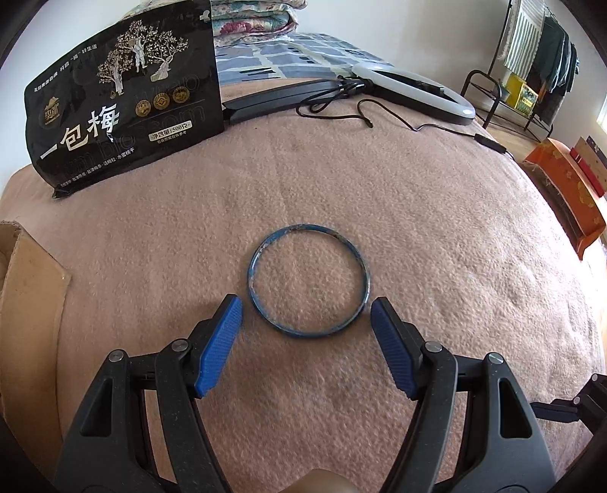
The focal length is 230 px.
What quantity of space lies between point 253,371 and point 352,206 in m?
0.125

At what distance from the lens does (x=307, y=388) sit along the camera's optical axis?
97 mm

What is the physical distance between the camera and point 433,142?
0.778 ft

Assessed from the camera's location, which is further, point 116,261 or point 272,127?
point 272,127

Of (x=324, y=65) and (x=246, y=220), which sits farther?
(x=324, y=65)

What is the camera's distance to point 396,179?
0.615 ft

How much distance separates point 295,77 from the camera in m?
0.360

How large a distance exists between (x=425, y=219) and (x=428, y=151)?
111 mm

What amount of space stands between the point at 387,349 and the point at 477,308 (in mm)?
91

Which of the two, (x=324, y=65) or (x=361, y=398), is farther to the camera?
(x=324, y=65)

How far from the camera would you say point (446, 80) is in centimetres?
131.5

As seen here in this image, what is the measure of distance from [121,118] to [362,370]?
10.95 inches

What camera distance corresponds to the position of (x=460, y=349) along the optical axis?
10.7 cm

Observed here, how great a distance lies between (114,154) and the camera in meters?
0.165

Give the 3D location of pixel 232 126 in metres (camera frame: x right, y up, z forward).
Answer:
(-0.076, 0.120, 0.221)

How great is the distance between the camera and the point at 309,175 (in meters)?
0.180

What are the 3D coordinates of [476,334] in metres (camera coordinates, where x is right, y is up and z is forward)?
(0.111, -0.062, 0.112)

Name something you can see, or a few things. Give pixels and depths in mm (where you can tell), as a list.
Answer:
- ring light (417, 89)
- worn blue bangle (362, 262)
- cardboard box (27, 288)
- pink blanket (455, 247): 150 mm
- black snack bag (121, 99)
